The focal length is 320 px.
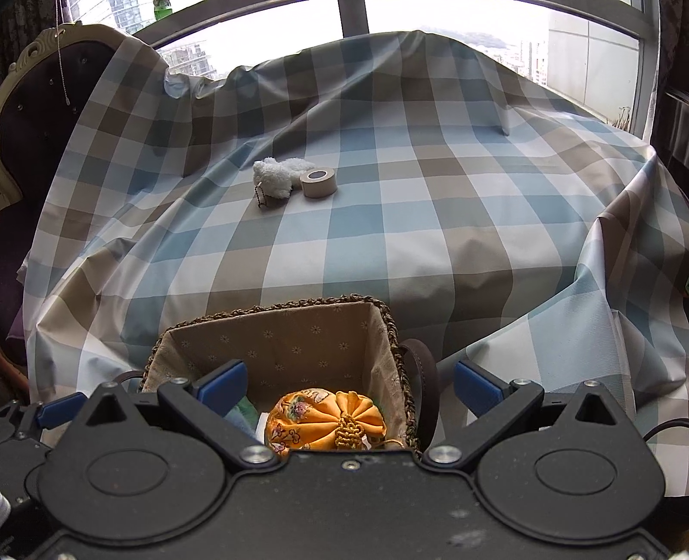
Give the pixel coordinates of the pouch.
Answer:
[323, 416]

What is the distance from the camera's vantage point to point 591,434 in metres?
0.056

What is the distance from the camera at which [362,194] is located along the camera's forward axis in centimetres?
40.6

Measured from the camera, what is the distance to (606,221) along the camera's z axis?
0.820 feet

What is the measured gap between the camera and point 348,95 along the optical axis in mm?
529

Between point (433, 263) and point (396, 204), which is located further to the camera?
point (396, 204)

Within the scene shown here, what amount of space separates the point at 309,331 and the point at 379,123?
17.01 inches

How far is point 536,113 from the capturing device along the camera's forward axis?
0.507 meters

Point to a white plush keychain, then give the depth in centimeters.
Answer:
(278, 172), 40.3 centimeters

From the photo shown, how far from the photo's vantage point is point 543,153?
0.441m

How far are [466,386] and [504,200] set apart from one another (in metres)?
0.312

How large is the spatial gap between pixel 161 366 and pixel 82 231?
0.429m

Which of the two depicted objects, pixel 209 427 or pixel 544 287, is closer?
pixel 209 427

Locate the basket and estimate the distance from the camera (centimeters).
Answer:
(276, 308), 28.6 centimeters

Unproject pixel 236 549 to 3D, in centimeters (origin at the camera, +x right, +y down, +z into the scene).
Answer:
(-1.8, 4.1, 3.5)

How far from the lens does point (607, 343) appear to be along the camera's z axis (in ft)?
0.509

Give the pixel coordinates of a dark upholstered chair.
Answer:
(39, 108)

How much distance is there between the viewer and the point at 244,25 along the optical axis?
67.2cm

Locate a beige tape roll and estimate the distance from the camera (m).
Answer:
(319, 182), 0.402 m

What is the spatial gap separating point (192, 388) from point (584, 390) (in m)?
0.131

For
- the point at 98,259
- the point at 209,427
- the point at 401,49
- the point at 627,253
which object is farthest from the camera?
the point at 401,49

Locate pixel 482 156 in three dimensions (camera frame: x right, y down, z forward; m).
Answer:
(0.209, -0.205, 0.454)
